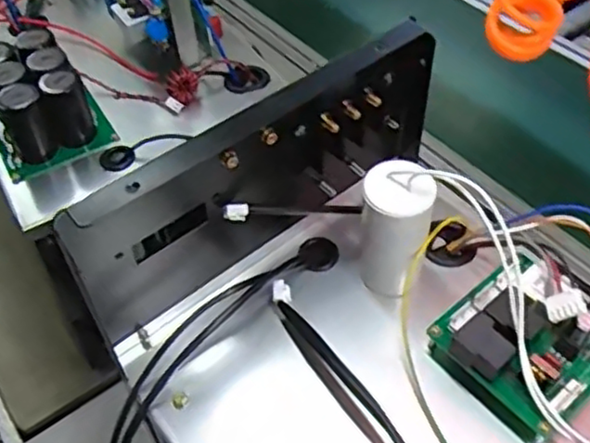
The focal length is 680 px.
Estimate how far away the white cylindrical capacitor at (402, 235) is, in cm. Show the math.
Edges: (400, 159), (397, 297)
Actual span ≈ 9.1 cm
Span in the image = sqrt((400 - 397)^2 + (297 - 159)^2) = 138 px
Distance from the camera = focal length * actual span / span in the image = 680 * 9.1 / 138 = 44.8 cm
